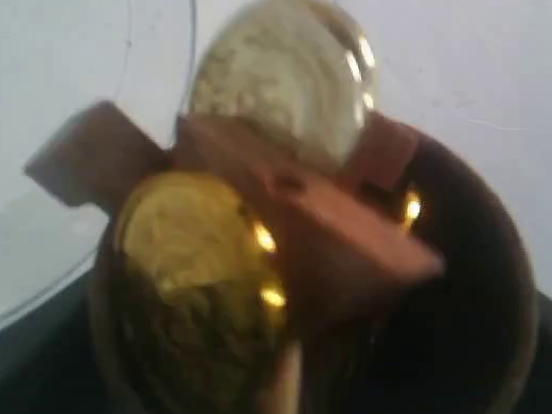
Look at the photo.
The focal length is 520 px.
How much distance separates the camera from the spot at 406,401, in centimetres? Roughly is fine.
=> 7 cm
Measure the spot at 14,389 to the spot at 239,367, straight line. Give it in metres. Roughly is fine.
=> 0.03 m
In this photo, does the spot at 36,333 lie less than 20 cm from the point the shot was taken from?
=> yes
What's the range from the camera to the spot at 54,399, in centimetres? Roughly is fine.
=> 8 cm
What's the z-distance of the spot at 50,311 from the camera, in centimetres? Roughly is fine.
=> 9 cm
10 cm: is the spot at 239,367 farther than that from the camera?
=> no
